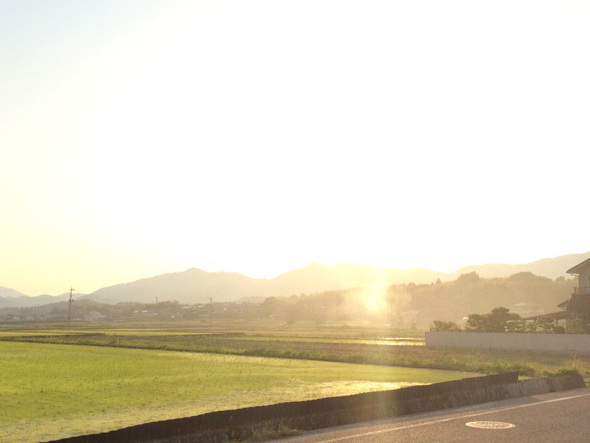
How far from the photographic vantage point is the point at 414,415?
15.5 m

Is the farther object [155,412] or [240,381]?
[240,381]

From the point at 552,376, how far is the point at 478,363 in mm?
11522

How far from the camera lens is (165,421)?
11.2m

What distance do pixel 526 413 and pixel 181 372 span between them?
18.3 m

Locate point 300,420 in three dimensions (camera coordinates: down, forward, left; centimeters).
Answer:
(432, 1344, -13)

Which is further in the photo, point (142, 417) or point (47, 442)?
point (142, 417)

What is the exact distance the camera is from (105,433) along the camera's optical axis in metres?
10.5

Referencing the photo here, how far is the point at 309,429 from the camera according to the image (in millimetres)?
13474

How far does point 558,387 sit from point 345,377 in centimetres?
924

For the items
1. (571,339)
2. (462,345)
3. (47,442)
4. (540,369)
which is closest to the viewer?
(47,442)

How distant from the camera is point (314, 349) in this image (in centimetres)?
5321

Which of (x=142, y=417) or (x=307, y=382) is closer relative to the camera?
(x=142, y=417)

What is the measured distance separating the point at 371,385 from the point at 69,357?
87.7 feet

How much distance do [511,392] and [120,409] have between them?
1178 centimetres

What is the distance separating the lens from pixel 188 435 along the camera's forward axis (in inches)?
451

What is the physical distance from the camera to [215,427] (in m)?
11.9

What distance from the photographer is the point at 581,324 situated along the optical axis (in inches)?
2142

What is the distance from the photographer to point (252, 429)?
12.5 meters

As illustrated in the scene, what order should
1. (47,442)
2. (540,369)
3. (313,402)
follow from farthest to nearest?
(540,369) > (313,402) > (47,442)

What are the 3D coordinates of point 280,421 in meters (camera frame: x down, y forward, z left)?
(4.25, 13.12, 0.30)

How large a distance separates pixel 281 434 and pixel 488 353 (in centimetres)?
3765

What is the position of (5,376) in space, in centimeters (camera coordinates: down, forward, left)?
(717, 2869, 1340)
